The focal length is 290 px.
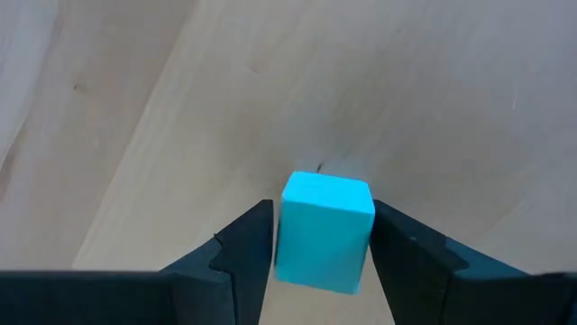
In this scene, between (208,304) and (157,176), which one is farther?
(157,176)

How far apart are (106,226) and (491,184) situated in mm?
175

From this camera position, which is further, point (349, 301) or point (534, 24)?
point (349, 301)

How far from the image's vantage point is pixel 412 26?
102 mm

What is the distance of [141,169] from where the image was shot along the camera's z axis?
134mm

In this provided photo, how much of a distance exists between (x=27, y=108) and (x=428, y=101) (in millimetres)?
177

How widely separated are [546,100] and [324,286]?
10.1 cm

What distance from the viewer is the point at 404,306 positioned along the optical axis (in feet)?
0.247

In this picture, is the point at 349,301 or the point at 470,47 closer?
the point at 470,47

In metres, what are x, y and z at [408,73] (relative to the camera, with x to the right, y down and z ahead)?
(0.043, -0.034, 0.106)

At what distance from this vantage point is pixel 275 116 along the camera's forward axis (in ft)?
0.387

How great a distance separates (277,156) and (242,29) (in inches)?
2.01

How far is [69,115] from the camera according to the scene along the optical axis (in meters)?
0.133

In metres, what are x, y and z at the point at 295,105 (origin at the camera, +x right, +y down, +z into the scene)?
(0.002, -0.024, 0.116)

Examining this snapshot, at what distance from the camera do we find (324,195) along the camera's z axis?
9.8cm

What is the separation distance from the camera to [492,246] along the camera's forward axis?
11.7 cm

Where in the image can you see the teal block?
[322, 229]

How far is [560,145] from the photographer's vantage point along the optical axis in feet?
0.341
